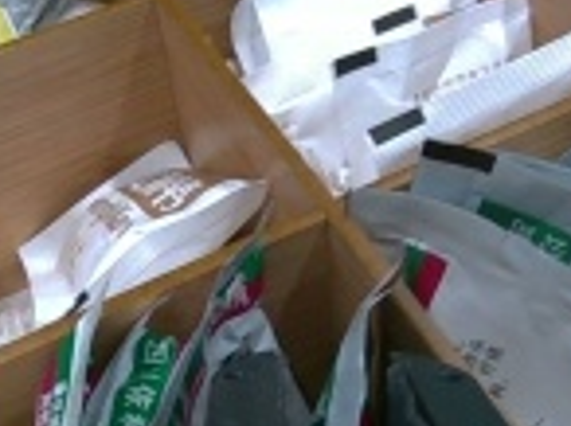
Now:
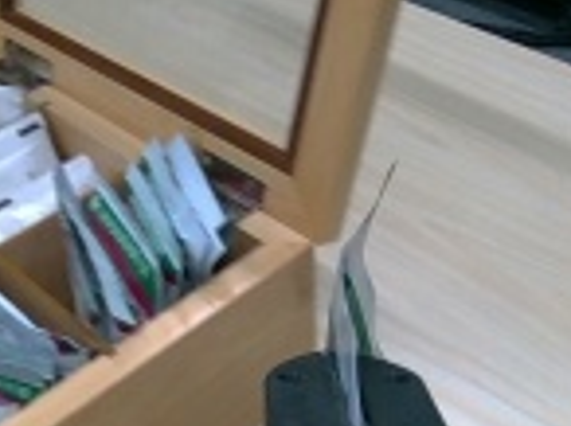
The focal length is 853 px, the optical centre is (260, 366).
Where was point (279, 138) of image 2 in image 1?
out of view
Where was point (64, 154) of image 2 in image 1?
out of view
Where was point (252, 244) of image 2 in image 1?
out of view
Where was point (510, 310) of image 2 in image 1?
out of view
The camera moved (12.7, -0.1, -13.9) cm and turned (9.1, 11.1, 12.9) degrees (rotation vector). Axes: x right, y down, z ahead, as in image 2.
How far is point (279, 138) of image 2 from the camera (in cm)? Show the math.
Same point in image 1: out of view, so can't triangulate
Estimated depth ≈ 30.6 cm
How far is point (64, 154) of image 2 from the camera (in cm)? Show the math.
Same point in image 1: out of view, so can't triangulate
Estimated depth ≈ 37.0 cm
